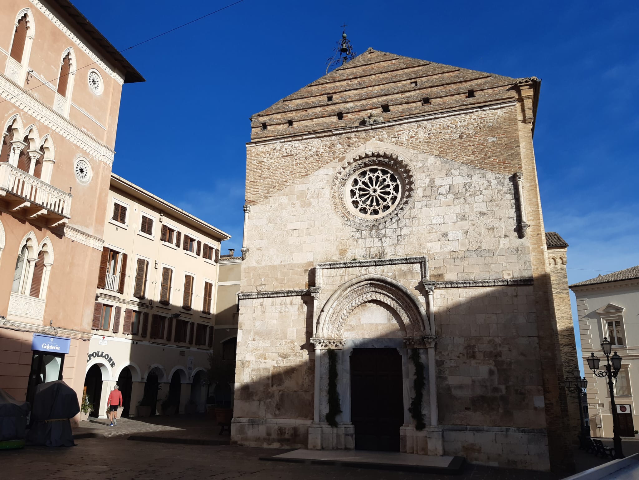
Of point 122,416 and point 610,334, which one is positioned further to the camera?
point 610,334

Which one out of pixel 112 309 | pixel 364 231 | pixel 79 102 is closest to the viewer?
pixel 364 231

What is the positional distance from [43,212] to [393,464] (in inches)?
504

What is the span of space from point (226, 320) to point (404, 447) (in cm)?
1993

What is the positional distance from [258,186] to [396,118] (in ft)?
15.9

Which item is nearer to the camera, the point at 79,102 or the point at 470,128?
the point at 470,128

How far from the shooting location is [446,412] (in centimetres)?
1236

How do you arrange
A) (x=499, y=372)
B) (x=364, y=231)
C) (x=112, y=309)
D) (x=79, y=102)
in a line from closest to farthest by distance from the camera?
(x=499, y=372), (x=364, y=231), (x=79, y=102), (x=112, y=309)

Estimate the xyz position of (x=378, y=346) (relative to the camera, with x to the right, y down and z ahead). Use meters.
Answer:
(1.58, 2.87, 13.41)

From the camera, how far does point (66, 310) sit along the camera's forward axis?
17188 millimetres

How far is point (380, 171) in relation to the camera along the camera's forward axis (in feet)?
49.9

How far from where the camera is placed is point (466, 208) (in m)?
13.6

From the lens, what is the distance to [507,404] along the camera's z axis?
471 inches

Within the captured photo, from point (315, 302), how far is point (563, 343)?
11239 millimetres

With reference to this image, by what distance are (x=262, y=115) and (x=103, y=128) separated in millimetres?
7144

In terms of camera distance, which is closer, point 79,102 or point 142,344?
point 79,102

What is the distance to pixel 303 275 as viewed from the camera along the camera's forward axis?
14688mm

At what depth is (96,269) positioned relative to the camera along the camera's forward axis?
18.8m

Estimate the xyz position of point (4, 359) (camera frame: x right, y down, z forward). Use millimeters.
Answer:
(-9150, 3461, 14469)

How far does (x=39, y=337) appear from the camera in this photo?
15781 mm

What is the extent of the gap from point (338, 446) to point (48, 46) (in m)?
15.9

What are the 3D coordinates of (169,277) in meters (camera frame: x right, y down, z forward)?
(-8.13, 2.04, 27.03)

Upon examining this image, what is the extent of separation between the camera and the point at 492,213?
524 inches
